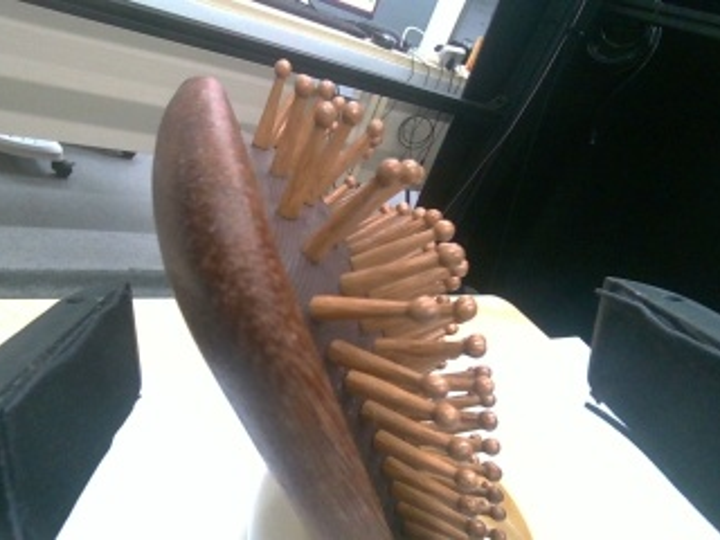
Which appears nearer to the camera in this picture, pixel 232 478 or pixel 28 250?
pixel 232 478

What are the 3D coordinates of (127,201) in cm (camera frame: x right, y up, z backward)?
(-79.8, 23.6, -159.6)

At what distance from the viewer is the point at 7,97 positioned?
1.00 meters

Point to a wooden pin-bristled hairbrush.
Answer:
[309, 327]

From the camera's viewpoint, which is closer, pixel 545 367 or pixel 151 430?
pixel 151 430

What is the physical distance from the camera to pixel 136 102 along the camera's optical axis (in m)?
1.14

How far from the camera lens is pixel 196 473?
23.8 centimetres

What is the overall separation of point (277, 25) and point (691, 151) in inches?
39.56

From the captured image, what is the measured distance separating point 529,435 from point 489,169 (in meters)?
1.06

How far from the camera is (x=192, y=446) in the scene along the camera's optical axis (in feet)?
0.82

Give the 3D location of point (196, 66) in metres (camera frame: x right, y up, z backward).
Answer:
(-0.401, 0.502, -1.159)

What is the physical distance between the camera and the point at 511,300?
1567mm

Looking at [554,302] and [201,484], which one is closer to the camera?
[201,484]

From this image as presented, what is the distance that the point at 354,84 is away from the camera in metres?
1.05

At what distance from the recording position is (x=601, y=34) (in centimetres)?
124.9

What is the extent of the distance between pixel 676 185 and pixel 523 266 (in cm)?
44.9

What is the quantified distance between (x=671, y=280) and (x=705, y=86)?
434 millimetres

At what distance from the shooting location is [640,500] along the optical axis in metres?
0.36
